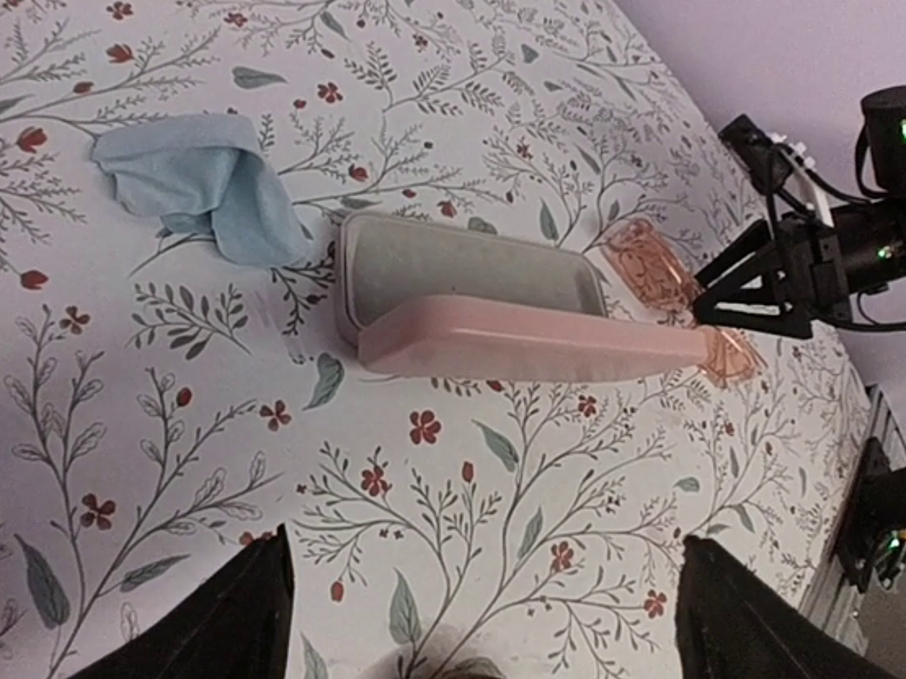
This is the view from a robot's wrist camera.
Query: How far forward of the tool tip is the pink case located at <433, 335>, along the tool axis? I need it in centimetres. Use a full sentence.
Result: Measured along the approach axis, the fingertips are short of the pink case located at <433, 335> by 10.4 centimetres.
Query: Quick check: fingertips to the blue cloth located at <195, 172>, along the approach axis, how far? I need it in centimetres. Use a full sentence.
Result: The axial distance from the jaws to the blue cloth located at <195, 172> is 16.0 centimetres.
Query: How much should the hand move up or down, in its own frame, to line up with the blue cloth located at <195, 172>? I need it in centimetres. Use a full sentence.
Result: The up/down move of the end effector in its own frame that lines it up with the blue cloth located at <195, 172> is 3.9 centimetres up.
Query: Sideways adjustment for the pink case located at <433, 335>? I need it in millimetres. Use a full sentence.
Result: Lining my fingers up with the pink case located at <433, 335> takes a sideways move of 17 millimetres to the left.
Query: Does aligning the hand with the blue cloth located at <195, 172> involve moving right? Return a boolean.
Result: false
